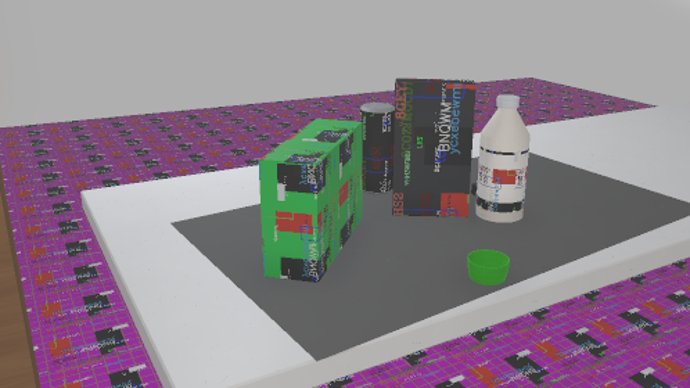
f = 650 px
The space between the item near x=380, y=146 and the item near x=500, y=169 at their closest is 5.5 in.
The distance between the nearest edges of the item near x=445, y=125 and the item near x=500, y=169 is 0.5 in.
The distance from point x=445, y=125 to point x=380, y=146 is 5.2 in.
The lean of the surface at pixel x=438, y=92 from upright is 0 degrees.
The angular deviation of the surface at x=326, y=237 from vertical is 0 degrees.
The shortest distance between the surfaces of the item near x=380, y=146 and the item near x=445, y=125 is 2.0 in.
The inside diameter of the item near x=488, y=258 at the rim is 1.8 in.
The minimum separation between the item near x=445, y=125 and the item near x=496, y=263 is 6.2 in.
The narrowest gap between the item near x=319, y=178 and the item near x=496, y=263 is 6.2 in.
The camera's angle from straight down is 70 degrees.
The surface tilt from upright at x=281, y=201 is 0 degrees.
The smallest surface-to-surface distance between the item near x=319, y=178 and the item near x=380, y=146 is 3.8 in.
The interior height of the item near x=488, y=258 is 0.8 in.
